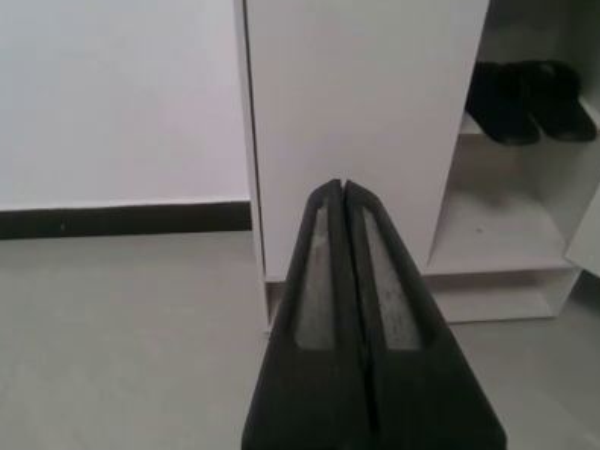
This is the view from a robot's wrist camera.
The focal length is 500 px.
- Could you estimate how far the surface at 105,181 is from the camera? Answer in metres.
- ~0.956 m
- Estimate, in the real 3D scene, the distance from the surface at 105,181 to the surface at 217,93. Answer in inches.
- ~11.5 in
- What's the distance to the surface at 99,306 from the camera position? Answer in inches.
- ~36.1 in
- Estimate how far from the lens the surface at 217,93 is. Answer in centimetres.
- ~85.1 cm
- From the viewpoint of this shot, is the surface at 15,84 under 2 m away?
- yep
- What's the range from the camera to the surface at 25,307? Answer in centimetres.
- ~91.7 cm
